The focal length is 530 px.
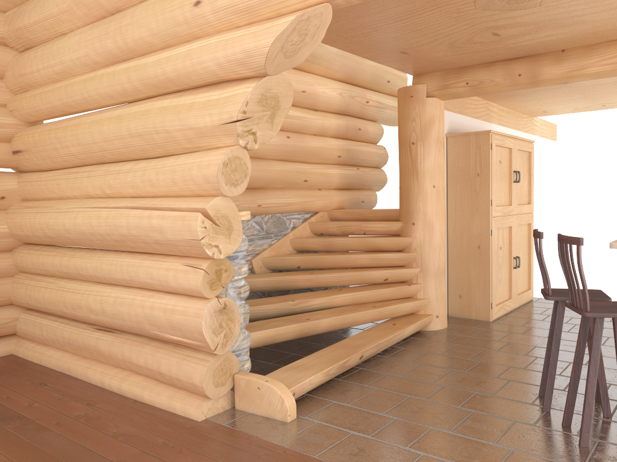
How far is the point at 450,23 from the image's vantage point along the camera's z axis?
14.7ft

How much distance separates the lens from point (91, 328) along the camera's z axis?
4.99m

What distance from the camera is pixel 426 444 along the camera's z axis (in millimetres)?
3422

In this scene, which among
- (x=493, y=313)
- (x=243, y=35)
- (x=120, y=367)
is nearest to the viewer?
(x=243, y=35)

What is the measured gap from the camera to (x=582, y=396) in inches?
164

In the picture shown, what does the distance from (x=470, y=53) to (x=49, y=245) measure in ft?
15.6

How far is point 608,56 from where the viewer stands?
5.07m

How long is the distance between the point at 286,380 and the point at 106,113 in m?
2.73

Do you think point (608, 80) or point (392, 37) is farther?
point (608, 80)

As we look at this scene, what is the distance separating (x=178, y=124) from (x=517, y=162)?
204 inches

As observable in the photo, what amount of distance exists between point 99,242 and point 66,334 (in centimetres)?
116

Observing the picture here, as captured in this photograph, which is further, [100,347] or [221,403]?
[100,347]

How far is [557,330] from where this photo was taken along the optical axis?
3.89m

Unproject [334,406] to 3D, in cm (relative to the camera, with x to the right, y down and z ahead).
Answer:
(20, 135, 409)

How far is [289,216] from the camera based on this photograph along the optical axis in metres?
6.63

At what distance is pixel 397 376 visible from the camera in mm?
4739

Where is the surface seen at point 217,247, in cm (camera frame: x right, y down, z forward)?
(-66, 12, 388)

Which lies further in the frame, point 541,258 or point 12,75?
point 12,75

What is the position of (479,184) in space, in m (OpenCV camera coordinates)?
(2.16, -0.58, 6.75)

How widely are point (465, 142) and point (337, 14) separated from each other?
3.22 metres

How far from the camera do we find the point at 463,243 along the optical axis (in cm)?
693

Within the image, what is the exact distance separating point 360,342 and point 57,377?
2.83 metres

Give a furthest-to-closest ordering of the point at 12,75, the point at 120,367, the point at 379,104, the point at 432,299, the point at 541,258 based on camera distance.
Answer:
the point at 379,104
the point at 432,299
the point at 12,75
the point at 120,367
the point at 541,258
